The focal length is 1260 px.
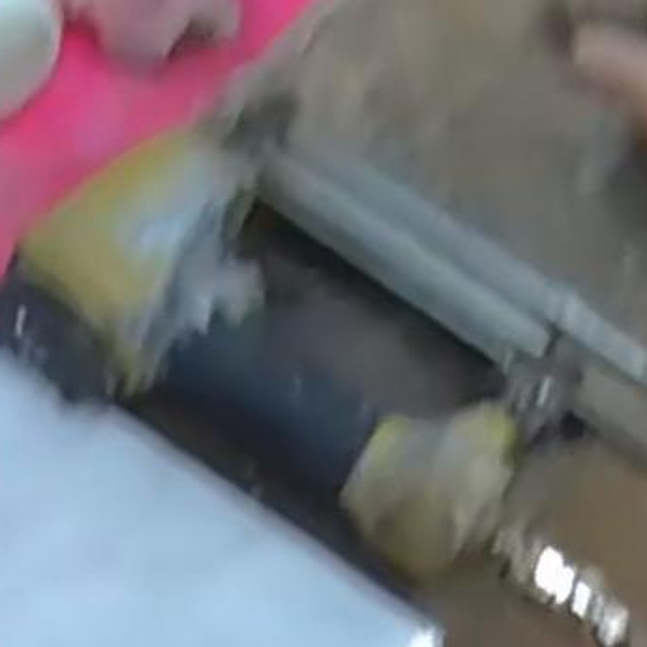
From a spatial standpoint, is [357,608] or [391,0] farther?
[391,0]

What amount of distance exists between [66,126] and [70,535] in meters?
0.194

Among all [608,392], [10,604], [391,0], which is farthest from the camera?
[391,0]

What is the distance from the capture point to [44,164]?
549 millimetres

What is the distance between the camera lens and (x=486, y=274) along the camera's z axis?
1.692 ft

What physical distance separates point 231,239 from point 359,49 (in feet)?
0.514

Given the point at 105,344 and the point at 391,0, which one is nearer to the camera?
the point at 105,344

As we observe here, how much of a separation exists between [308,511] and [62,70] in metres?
0.226

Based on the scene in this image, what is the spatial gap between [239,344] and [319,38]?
19.4 cm

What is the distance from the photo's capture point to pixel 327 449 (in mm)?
465

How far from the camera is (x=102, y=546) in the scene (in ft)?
1.480

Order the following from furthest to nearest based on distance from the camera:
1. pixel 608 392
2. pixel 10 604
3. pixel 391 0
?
pixel 391 0 → pixel 608 392 → pixel 10 604

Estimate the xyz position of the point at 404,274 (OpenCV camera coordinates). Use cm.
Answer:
(3.1, -1.9, 51.1)

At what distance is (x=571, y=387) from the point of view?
1.630 feet

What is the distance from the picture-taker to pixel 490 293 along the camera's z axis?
511 mm

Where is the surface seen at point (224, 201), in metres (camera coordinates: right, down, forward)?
(-0.038, -0.046, 0.482)

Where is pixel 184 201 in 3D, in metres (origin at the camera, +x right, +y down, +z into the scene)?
(-0.052, -0.045, 0.471)

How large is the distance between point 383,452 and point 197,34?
0.738 feet

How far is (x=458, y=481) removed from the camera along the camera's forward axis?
436 millimetres

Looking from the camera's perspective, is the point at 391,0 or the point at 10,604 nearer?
the point at 10,604

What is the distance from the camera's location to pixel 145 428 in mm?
473

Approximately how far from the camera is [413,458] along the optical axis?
0.440 m

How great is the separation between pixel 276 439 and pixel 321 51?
0.211 metres
